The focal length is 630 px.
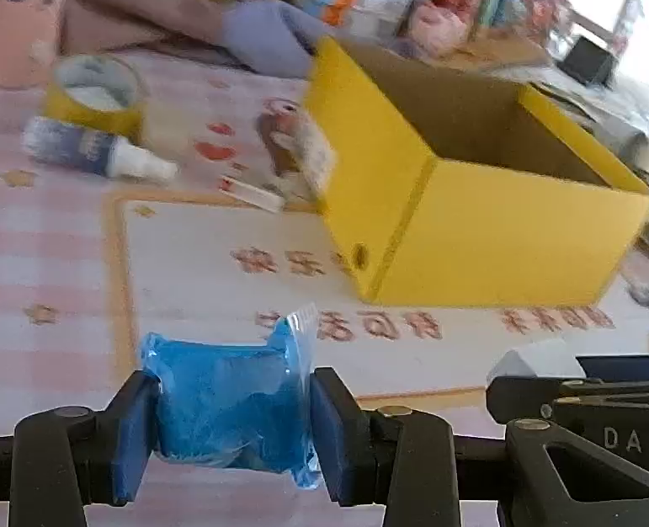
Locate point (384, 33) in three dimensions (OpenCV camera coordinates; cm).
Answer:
(9.2, -32.7, 85.9)

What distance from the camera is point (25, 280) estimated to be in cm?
34.5

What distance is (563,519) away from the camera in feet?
0.232

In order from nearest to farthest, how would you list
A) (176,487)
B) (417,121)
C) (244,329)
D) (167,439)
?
(167,439) → (176,487) → (244,329) → (417,121)

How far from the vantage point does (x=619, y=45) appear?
93.7 centimetres

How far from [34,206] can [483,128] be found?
450 mm

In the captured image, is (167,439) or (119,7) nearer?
(167,439)

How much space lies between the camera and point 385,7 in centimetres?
83.4

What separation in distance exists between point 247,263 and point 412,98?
0.260m

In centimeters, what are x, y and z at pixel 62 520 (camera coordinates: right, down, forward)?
(-3.1, 3.2, 6.7)

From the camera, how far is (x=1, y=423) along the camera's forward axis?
267 millimetres

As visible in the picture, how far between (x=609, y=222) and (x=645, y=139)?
0.366 metres

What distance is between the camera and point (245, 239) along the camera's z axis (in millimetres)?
451

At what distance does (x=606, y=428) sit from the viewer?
14.9 centimetres

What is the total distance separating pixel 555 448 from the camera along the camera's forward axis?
92 millimetres

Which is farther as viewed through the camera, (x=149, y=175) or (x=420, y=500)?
(x=149, y=175)

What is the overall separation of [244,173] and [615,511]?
452 millimetres

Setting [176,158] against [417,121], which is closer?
[176,158]

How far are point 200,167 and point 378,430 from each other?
0.434 m

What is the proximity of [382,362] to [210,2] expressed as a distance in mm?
491

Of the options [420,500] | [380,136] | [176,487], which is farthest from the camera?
[380,136]

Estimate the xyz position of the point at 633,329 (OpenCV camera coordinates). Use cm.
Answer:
(28.8, 6.3, 53.3)

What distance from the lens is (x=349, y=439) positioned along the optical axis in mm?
103
